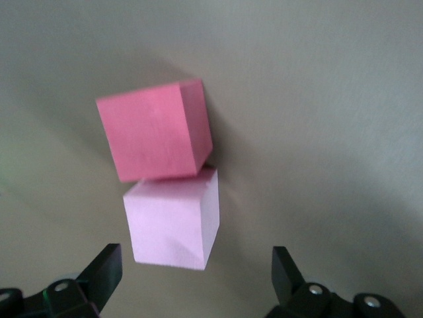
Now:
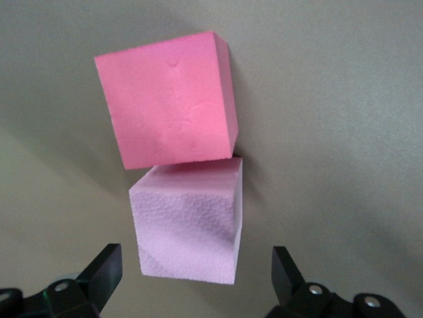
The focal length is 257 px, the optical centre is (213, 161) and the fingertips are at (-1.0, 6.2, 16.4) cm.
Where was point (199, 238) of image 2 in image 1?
[176, 234]
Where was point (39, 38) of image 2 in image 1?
[56, 73]
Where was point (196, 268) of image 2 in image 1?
[175, 257]
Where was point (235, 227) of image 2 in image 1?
[205, 225]
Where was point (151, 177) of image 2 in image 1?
[140, 185]
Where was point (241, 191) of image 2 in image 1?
[216, 192]
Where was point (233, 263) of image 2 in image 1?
[203, 252]
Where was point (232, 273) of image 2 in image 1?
[203, 261]
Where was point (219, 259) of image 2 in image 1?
[192, 250]
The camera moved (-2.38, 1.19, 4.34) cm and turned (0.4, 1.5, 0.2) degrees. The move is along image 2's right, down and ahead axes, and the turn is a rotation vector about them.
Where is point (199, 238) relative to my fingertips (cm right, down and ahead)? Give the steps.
Match in image 1: (176, 234)
Lens distortion: small
With the camera's turn undone = (176, 234) rotated by (-0.4, -1.5, -0.2) degrees = (169, 236)
Disparity in x = 169 - 199 = -30 px
Pixels from centre = 169 - 213 = -44 px
Depth = (focal length · move right - pixels from centre · move ahead) / disparity = (257 · (-2.38) - (-44) · 4.34) / (-30) = (-611.66 - (-190.96)) / (-30) = -420.7 / (-30) = 14.0 cm
Right of the camera = (x - centre x) · depth / focal length = (199 - 213) · 14.0 / 257 = -0.8 cm
Down from the camera = (y - centre y) · depth / focal length = (238 - 161) · 14.0 / 257 = 4.2 cm
Offset = (right, down, depth) - fingertips = (-0.8, 4.2, 14.0) - (-1.0, 6.2, 16.4) = (0.2, -2.0, -2.4) cm
Between the fingers? no
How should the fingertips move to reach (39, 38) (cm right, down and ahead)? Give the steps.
Match in image 1: (56, 73)
Lens distortion: small
With the camera's turn undone = (56, 73) rotated by (-0.4, -1.5, -0.2) degrees = (47, 74)
Disparity in y = 74 - 38 = 36 px
Pixels from centre = 74 - 161 = -87 px
Depth = (focal length · move down - pixels from centre · move ahead) / disparity = (257 · 1.19 - (-87) · 4.34) / 36 = (305.83 - (-377.58)) / 36 = 683.41 / 36 = 19.0 cm
Right of the camera ≈ -13.0 cm
Down from the camera ≈ -9.2 cm
Offset = (right, down, depth) - fingertips = (-13.0, -9.2, 19.0) - (-1.0, 6.2, 16.4) = (-12.0, -15.4, 2.6) cm
Between the fingers? no
